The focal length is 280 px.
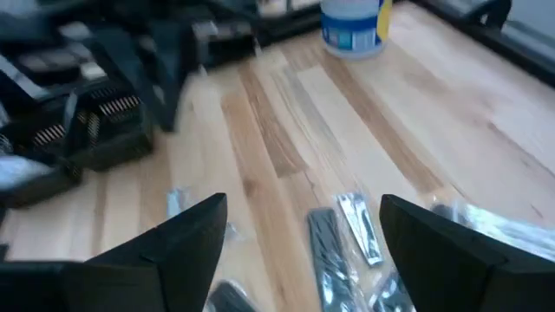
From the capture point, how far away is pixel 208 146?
39.5cm

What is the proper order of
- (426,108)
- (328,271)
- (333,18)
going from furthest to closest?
(333,18), (426,108), (328,271)

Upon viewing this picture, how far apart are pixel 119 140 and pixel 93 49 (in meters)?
0.197

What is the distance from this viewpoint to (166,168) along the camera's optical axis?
0.383 meters

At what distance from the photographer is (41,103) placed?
1.658 feet

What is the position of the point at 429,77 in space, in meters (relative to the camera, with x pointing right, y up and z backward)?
(0.218, 0.114, -0.402)

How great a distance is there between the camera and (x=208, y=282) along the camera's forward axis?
8.8 cm

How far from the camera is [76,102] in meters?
0.434

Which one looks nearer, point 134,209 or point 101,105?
point 134,209

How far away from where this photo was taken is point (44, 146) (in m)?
0.464

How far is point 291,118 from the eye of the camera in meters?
0.400

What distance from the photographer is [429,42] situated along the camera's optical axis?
1.482 feet

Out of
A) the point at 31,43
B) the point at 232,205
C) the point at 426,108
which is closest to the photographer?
the point at 31,43

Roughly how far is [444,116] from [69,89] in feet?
2.052

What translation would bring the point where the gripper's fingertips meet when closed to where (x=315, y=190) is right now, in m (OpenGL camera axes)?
(0.032, -0.019, -0.213)

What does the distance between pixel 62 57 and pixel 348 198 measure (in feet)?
0.930

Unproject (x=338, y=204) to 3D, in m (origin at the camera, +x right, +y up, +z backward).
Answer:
(0.066, -0.051, -0.306)

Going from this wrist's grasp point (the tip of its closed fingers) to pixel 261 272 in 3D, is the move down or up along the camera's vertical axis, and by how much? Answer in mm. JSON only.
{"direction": "down", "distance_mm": 94}

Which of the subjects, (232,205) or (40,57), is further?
(232,205)

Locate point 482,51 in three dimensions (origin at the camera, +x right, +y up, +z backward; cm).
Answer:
(30.4, 15.7, -41.5)

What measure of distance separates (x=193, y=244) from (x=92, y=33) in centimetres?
18.9

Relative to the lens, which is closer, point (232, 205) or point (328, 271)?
point (328, 271)

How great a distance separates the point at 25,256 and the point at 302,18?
1.840 ft

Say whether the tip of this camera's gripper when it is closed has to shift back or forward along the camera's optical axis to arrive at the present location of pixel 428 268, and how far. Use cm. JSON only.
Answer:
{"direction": "back", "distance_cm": 3.2}

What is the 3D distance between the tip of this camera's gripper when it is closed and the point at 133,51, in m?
0.170

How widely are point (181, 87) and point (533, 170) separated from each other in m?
0.354

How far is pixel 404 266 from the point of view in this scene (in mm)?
89
